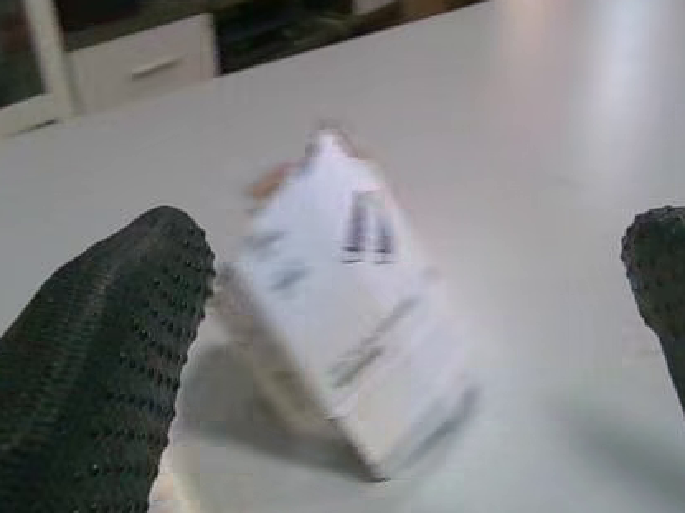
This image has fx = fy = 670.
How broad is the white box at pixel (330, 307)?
Approx. 85 mm
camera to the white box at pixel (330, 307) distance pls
Approx. 247 mm
